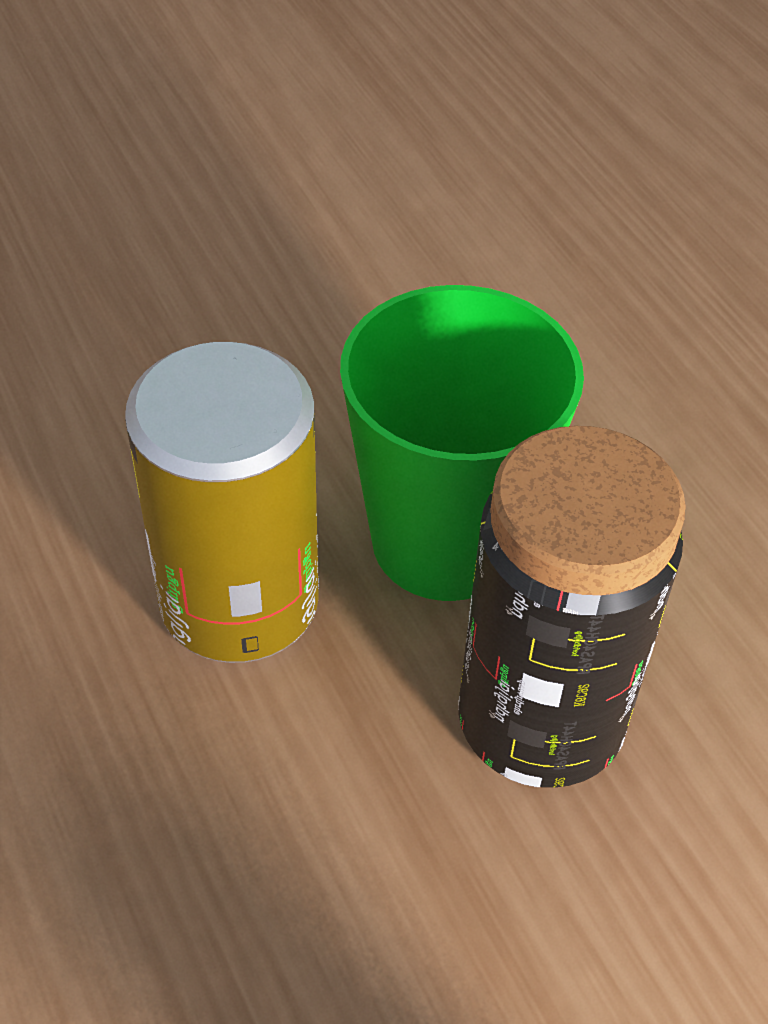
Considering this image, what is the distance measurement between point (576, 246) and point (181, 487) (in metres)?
0.33

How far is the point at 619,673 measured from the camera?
0.47 m

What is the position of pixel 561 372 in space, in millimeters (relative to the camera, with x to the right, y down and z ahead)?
(68, -54, 541)

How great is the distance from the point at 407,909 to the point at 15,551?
22.9cm

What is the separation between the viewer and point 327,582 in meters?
0.59

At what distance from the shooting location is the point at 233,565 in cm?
51.1

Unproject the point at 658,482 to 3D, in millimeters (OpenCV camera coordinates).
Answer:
(87, -9, 447)

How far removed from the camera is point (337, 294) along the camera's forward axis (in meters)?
0.70

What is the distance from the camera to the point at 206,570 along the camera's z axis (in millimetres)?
514

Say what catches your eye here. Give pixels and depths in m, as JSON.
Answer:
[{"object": "can", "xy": [228, 497], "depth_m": 0.480}, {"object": "jar", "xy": [567, 601], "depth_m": 0.439}]

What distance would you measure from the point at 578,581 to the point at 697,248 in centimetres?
35.5

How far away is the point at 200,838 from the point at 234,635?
3.08 inches

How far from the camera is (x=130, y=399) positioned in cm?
49.3

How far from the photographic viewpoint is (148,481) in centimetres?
49.0

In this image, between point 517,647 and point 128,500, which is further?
point 128,500

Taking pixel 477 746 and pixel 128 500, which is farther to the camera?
pixel 128 500

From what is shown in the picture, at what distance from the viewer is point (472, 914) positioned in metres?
0.50

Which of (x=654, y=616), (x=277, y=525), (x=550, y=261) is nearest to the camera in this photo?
(x=654, y=616)
